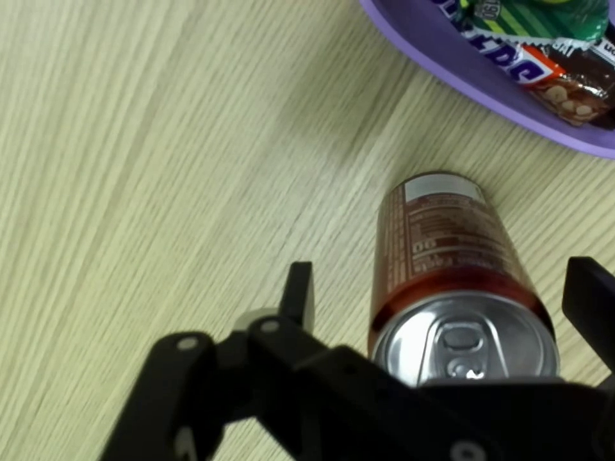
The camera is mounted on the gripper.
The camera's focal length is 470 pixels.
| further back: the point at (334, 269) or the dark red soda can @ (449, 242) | the point at (334, 269) |
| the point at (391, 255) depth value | 0.166 m |
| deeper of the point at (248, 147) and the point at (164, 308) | the point at (164, 308) |
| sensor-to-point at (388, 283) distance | 0.152 m |
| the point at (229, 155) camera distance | 0.229 m |
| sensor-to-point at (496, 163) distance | 0.207 m |
